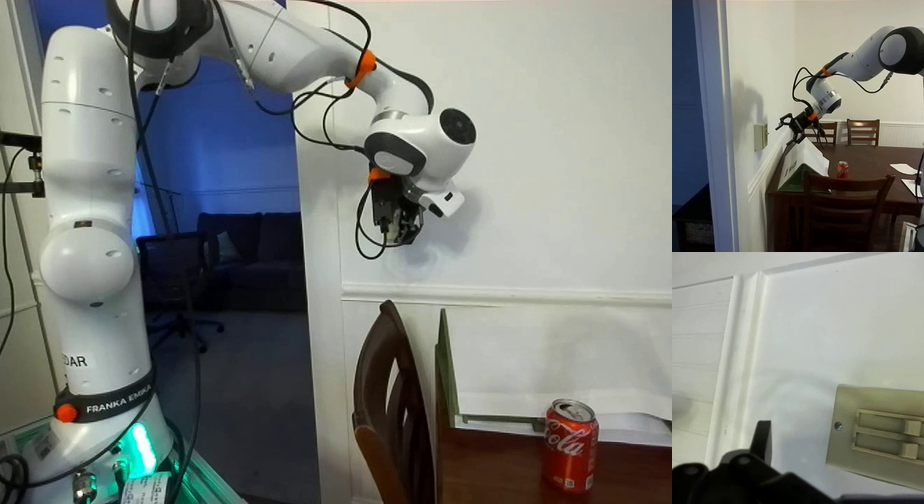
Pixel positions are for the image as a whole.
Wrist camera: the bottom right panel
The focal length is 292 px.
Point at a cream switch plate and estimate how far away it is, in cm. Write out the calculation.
Position in the image: (910, 399)
Edge pixels: (902, 486), (916, 391)
Span in pixels = sqrt((916 - 902)^2 + (486 - 391)^2) = 96 px
Actual span ≈ 7.0 cm
Depth = focal length * actual span / span in pixels = 292 * 7.0 / 96 = 21.3 cm
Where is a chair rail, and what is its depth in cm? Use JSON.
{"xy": [736, 355], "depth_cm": 36.6}
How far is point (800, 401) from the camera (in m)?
0.319
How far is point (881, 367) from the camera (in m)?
0.272
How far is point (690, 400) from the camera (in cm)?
41.1
